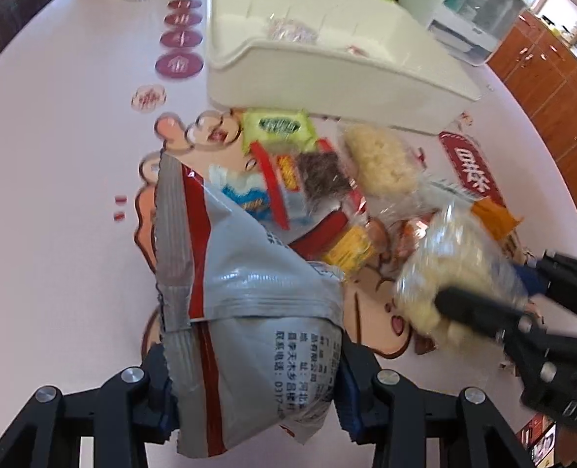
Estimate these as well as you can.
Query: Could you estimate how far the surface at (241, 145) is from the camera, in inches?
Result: 10.3 in
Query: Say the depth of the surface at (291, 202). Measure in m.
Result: 0.215 m
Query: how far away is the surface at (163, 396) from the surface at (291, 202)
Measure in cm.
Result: 16.5 cm
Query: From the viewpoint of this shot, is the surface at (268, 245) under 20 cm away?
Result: yes
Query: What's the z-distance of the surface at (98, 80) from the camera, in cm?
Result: 25.6 cm
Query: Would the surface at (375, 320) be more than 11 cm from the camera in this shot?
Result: yes
